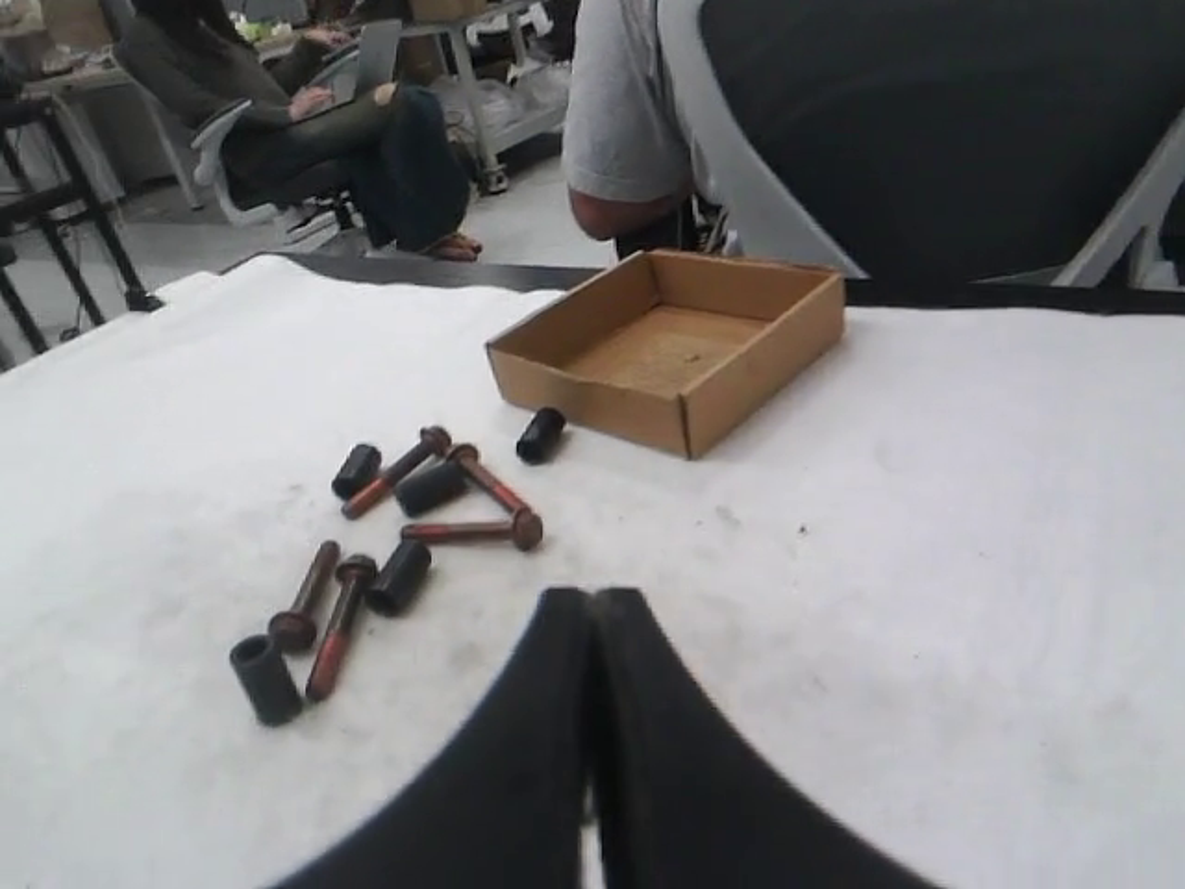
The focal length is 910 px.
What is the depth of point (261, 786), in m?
0.330
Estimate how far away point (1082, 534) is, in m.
0.364
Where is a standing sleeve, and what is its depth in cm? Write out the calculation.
Pixel: (265, 678)
Edge pixels: (247, 637), (284, 722)
Apparent size = √((284 − 247)² + (722 − 637)²) = 93 px
Actual size ≈ 3.6 cm
Distance from the camera = focal length × actual size / apparent size = 910 × 3.6 / 93 = 35.2 cm
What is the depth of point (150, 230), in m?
4.120
